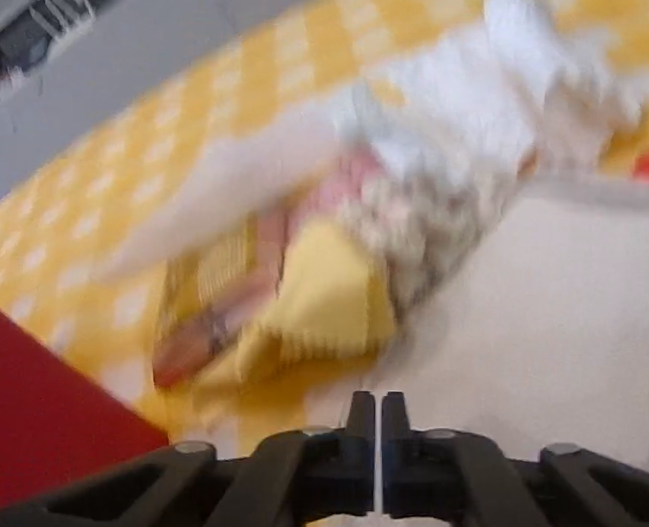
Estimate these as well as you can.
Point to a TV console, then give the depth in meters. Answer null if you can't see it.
null
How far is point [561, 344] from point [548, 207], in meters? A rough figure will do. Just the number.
0.05
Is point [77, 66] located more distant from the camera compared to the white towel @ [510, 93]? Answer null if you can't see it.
Yes
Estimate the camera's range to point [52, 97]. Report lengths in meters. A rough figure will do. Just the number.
1.60
